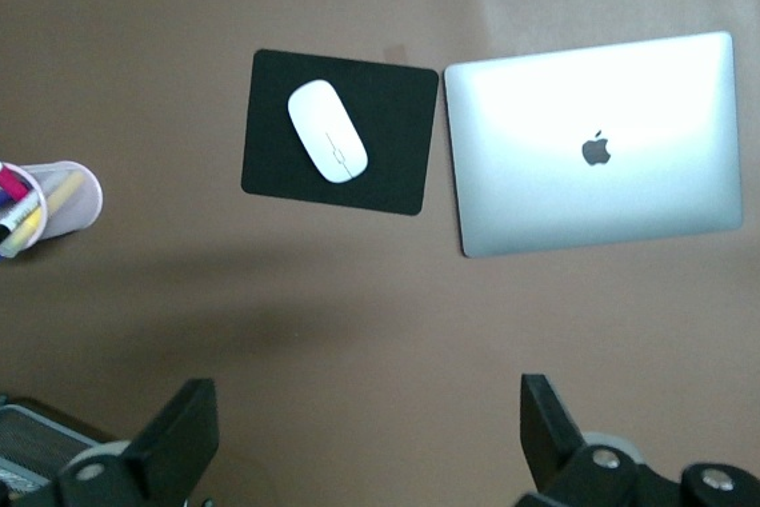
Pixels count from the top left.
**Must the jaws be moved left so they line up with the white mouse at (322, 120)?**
yes

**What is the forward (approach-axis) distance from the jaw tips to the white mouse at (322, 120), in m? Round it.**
0.40 metres

